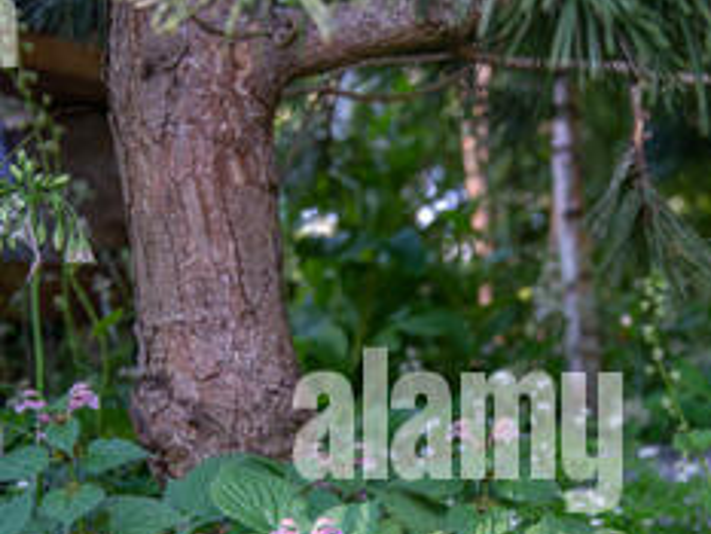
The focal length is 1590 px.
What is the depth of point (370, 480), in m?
1.09
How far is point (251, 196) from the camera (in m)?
1.06
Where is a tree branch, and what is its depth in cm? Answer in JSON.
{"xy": [379, 32], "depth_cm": 106.9}
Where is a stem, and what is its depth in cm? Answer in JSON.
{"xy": [38, 328], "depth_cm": 104.7}
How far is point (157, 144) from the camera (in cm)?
103.3
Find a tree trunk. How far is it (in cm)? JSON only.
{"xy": [199, 239], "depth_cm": 104.1}
